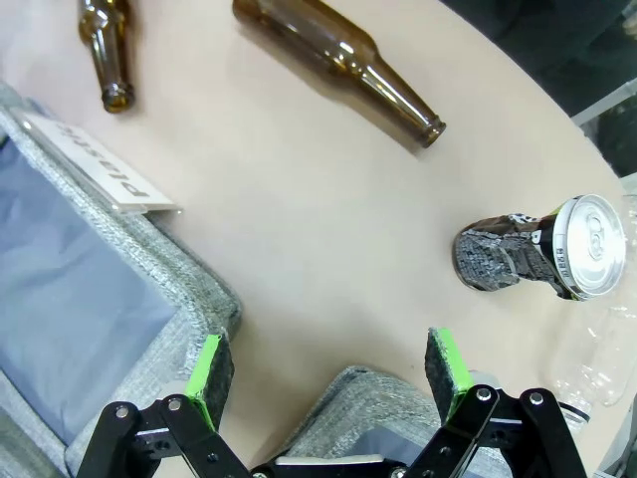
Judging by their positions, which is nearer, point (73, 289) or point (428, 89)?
point (73, 289)

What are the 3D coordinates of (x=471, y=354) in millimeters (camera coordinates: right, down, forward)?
(124, 86, 268)

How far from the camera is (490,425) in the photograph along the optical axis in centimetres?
8.6

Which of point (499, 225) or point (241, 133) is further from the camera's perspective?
point (241, 133)

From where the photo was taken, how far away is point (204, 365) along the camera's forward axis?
0.373 feet

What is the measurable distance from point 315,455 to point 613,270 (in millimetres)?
229

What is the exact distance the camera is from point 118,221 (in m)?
0.153

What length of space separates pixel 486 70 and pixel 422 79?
3.16 inches

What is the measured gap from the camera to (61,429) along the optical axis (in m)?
0.204

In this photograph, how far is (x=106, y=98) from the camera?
0.716 ft

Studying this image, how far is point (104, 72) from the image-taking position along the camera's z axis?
0.217 metres

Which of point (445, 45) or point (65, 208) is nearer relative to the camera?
point (65, 208)

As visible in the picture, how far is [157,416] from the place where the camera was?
0.090 meters

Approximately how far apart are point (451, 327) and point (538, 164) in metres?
0.183

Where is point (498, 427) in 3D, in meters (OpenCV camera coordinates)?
(0.051, 0.051, 0.085)

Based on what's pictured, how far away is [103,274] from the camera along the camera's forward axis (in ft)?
0.746

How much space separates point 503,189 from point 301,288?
19.7 cm

